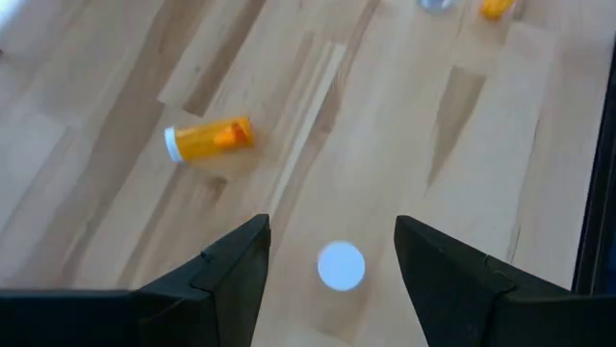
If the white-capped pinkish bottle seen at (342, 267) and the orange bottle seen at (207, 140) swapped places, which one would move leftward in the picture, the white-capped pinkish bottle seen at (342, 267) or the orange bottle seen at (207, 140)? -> the white-capped pinkish bottle
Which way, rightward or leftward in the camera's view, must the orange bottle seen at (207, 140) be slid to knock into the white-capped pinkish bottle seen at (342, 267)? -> rightward
